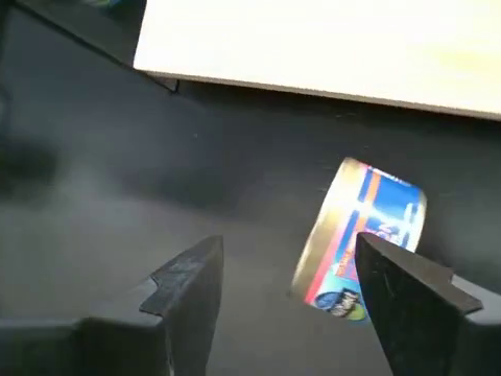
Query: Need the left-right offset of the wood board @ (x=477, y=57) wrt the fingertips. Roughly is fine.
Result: 10 centimeters to the right to line up with the wood board @ (x=477, y=57).
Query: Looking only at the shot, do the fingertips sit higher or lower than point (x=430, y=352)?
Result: The fingertips are higher in the shot.
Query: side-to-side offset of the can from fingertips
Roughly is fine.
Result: 4 centimeters to the right.
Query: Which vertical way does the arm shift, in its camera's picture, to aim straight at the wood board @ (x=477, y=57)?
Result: Move the hand up.
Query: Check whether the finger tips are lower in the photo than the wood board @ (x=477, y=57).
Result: Yes.
